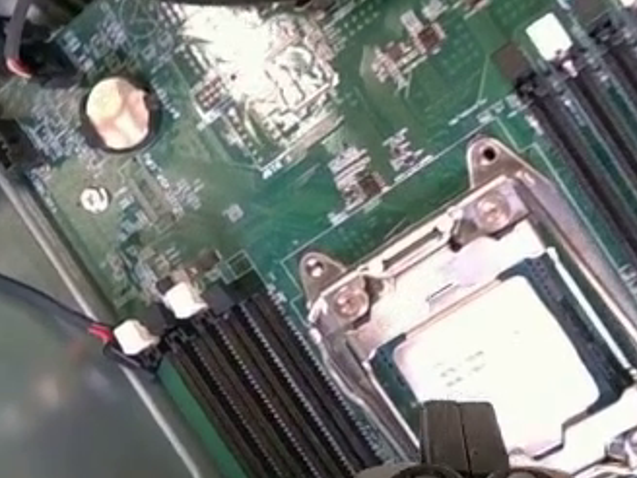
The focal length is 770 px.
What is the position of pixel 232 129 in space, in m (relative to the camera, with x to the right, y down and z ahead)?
(-0.023, -0.030, 0.212)

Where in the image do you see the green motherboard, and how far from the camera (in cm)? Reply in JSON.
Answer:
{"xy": [267, 88], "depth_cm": 20.6}

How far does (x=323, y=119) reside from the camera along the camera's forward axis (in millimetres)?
203

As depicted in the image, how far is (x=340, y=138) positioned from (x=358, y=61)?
2.1cm

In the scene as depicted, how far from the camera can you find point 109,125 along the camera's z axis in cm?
21.9

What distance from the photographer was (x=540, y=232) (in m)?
0.18

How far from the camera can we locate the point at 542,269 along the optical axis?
0.18m

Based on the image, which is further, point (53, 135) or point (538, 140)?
point (53, 135)

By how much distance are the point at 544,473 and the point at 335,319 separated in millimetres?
102

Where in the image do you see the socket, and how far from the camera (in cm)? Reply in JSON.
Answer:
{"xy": [502, 344], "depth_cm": 19.1}

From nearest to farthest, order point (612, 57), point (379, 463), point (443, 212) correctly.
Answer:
point (612, 57) → point (443, 212) → point (379, 463)

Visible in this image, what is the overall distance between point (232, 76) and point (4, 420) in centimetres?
10.3

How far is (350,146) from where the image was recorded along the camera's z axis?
0.662 feet

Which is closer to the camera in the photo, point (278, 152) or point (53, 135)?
point (278, 152)

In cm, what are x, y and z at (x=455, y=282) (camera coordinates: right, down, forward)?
(3.5, 1.1, 19.2)

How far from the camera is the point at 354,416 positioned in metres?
0.22

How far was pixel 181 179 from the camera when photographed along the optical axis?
22.1 centimetres

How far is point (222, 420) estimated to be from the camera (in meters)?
0.23

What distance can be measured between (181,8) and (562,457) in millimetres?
156
